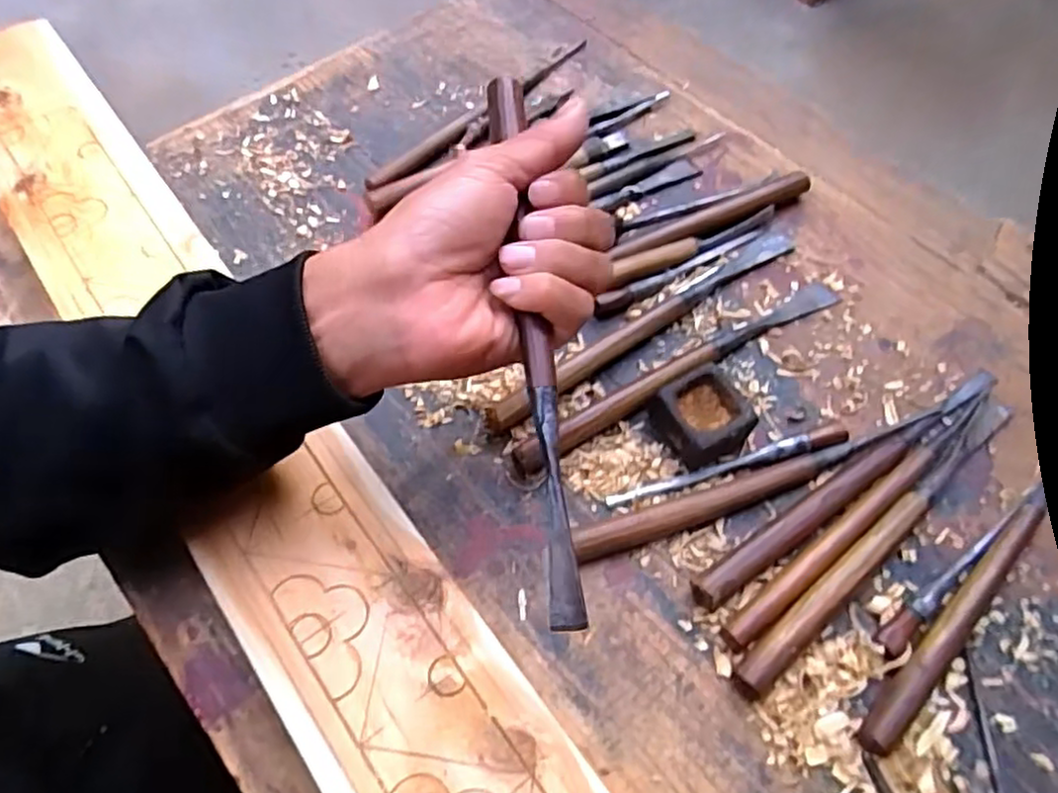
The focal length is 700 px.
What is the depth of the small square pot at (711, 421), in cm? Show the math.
Endpoints: (671, 382), (733, 454)
Real span ≈ 5.7 cm
Span in pixels = sqrt((733 - 671)^2 + (454 - 382)^2) = 95 px
Depth = focal length * real span / span in pixels = 700 * 5.7 / 95 = 42.0 cm
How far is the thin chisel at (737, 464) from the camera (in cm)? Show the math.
Endpoints: (603, 502), (846, 430)
Real span ≈ 14.9 cm
Span in pixels = sqrt((846 - 603)^2 + (502 - 430)^2) = 253 px
Depth = focal length * real span / span in pixels = 700 * 14.9 / 253 = 41.2 cm
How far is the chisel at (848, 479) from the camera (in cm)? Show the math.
Endpoints: (696, 602), (982, 371)
Real span ≈ 21.3 cm
Span in pixels = sqrt((982 - 696)^2 + (602 - 371)^2) = 368 px
Depth = focal length * real span / span in pixels = 700 * 21.3 / 368 = 40.5 cm
